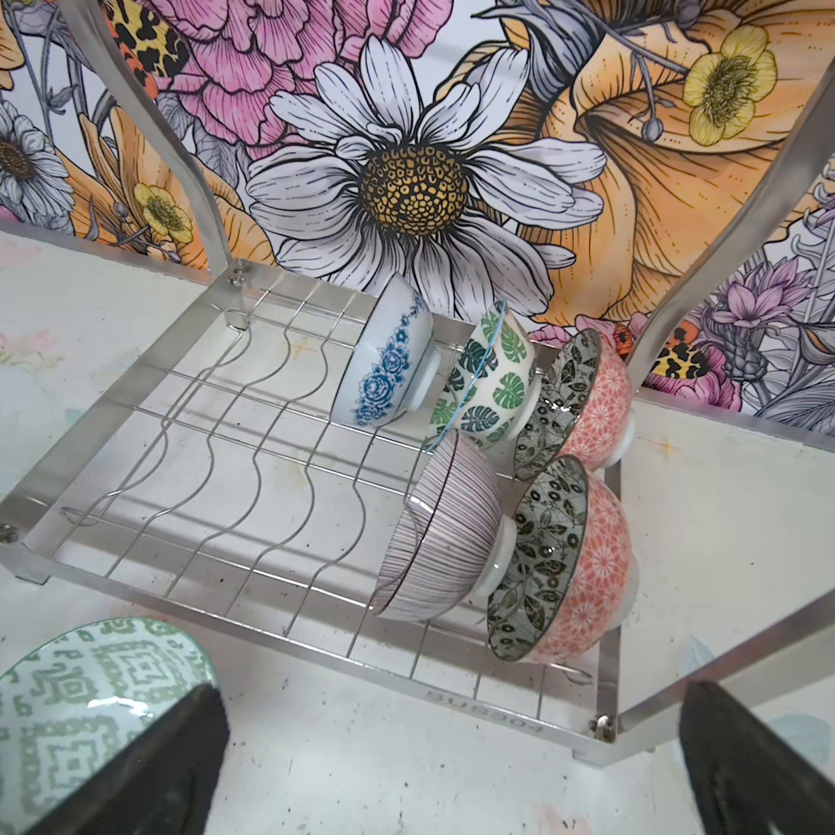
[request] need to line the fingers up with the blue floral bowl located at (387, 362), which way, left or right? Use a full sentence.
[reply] Relative to the end effector, the blue floral bowl located at (387, 362) falls on the left.
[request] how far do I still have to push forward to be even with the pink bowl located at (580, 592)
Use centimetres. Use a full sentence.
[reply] Along where the gripper points, the separation between its tips and the pink bowl located at (580, 592) is 10.5 cm.
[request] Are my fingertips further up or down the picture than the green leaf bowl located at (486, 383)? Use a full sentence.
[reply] In the picture, the fingertips appear further down.
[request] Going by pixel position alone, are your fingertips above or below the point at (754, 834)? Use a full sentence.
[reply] In the photo, the fingertips are above the point at (754, 834).
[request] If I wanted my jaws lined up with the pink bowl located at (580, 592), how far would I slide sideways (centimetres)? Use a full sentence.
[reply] In the left-right direction, the pink bowl located at (580, 592) is displaced from the claw by 6.2 cm to the right.
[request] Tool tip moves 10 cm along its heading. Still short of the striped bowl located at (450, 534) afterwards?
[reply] Yes.
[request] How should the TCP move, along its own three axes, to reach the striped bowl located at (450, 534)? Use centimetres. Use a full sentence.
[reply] Shift 0.1 cm to the right, 5.6 cm down and 12.8 cm forward.
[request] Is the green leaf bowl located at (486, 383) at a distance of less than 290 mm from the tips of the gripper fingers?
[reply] Yes.
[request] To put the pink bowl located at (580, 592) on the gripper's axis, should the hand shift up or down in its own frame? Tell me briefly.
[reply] It's down.
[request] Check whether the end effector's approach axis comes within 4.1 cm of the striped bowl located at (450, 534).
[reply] No.
